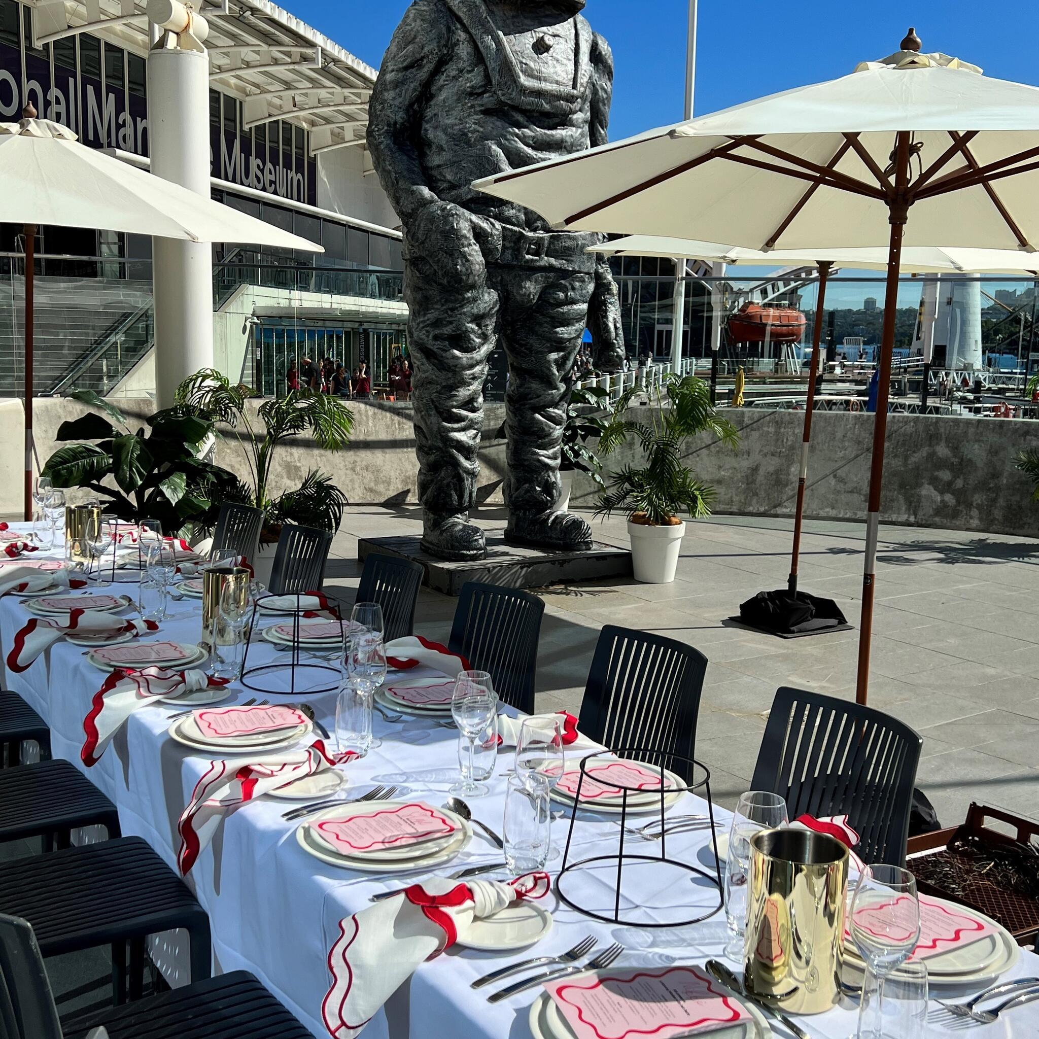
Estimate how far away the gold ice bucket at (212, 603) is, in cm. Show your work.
Endpoints: (213, 566), (209, 648)
Actual span ≈ 26.3 cm
Span in the image = √((213 - 209)² + (648 - 566)²) = 82 px
Focal length ≈ 1110 px
Distance from the camera = focal length · actual span / span in the image = 1110 · 26.3 / 82 = 356.0 cm
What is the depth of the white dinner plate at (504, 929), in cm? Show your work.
Endpoints: (462, 946), (547, 910)
Actual span ≈ 17.1 cm
Span in the image = √((547 - 462)² + (946 - 910)²) = 92 px
Distance from the camera = focal length · actual span / span in the image = 1110 · 17.1 / 92 = 206.3 cm
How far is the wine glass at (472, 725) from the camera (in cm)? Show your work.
Endpoints: (473, 671), (472, 796)
Actual span ≈ 30.5 cm
Span in the image = √((473 - 472)² + (796 - 671)²) = 125 px
Distance from the camera = focal length · actual span / span in the image = 1110 · 30.5 / 125 = 270.8 cm
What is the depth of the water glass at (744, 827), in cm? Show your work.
Endpoints: (776, 793), (724, 955)
Actual span ≈ 31.0 cm
Span in the image = √((776 - 724)² + (955 - 793)²) = 170 px
Distance from the camera = focal length · actual span / span in the image = 1110 · 31.0 / 170 = 202.4 cm
